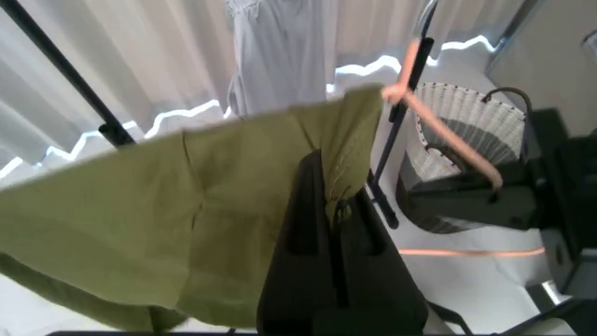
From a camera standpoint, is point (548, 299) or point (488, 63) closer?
point (548, 299)

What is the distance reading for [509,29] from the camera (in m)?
1.564

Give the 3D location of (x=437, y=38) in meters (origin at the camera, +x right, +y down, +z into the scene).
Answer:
(0.751, -0.698, 1.611)

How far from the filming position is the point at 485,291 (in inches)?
44.01

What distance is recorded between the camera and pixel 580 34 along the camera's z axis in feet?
3.962

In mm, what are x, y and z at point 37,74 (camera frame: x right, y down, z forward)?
(-1011, -373, 1178)

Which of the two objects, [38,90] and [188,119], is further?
[188,119]

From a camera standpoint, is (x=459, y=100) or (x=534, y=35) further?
(x=534, y=35)

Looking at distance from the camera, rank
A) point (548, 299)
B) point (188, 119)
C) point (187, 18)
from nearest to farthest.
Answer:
point (548, 299) → point (187, 18) → point (188, 119)

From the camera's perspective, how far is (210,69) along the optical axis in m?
1.425

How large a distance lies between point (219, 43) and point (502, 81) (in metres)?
1.440

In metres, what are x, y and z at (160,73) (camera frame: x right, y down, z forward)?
(-0.610, -0.434, 1.365)

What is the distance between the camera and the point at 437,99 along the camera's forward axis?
1077 millimetres

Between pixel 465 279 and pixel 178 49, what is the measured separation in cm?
147.8

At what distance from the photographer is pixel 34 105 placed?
127.3 centimetres

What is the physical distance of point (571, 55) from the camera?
1.263 meters

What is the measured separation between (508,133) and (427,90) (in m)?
0.296

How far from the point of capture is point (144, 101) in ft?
4.762

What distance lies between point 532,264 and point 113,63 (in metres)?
1.844

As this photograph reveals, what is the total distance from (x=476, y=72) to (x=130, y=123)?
73.29 inches

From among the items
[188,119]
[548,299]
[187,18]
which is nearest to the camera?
[548,299]

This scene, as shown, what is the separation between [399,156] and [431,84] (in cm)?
42.8

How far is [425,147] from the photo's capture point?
0.895 metres
